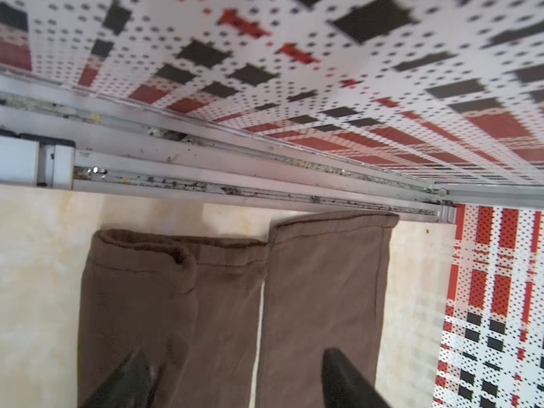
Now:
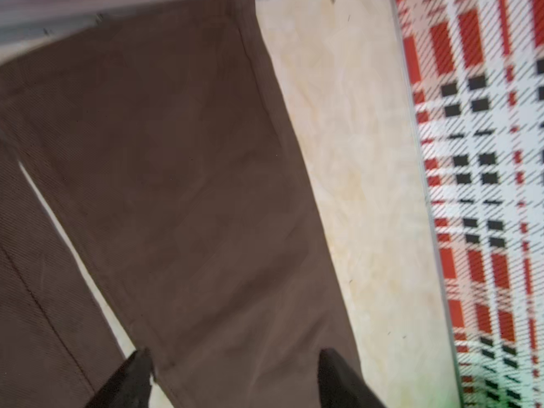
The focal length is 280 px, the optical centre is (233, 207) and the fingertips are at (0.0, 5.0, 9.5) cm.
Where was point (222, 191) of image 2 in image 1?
[337, 339]
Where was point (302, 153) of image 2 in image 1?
[382, 329]
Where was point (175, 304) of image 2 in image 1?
out of view
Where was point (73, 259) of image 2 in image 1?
[255, 354]
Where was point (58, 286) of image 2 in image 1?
[243, 369]
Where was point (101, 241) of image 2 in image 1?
[273, 348]
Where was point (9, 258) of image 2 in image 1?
[236, 339]
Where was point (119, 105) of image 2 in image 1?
[316, 263]
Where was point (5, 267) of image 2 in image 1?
[232, 344]
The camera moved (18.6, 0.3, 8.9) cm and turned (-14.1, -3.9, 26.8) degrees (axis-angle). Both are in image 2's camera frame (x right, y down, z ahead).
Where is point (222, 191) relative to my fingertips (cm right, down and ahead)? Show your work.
Match in image 1: (337, 339)
Lens distortion: small
Corrected for the turn = (337, 339) rotated by (14.1, 3.9, -26.8) degrees = (384, 205)
Parallax in x = 384 − 222 = 162 px
Pixels from centre = 384 − 233 = 151 px
Depth = (focal length × move right − pixels from centre × move ahead) / parallax = (280 × 18.6 − 151 × 8.9) / 162 = (5208 − 1343.9) / 162 = 3864.1 / 162 = 23.9 cm
Right of the camera = (x − centre x) × depth / focal length = (222 − 233) × 23.9 / 280 = -0.9 cm
Down from the camera = (y − centre y) × depth / focal length = (191 − 207) × 23.9 / 280 = -1.4 cm
From the fingertips = (right, down, depth) − fingertips = (-0.9, -1.4, 23.9) − (0.0, 5.0, 9.5) = (-0.9, -6.4, 14.4) cm
If I closed now, would that point be between the fingertips? no
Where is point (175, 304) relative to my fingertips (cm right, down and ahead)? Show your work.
Match in image 1: out of view, so can't triangulate
Estimated depth ≈ 22.5 cm
Right of the camera ≈ -4.6 cm
Down from the camera ≈ 7.3 cm
From the fingertips = (right, down, depth) − fingertips = (-4.6, 7.3, 22.5) − (0.0, 5.0, 9.5) = (-4.6, 2.3, 13.0) cm
If I closed now, would that point be between the fingertips? no
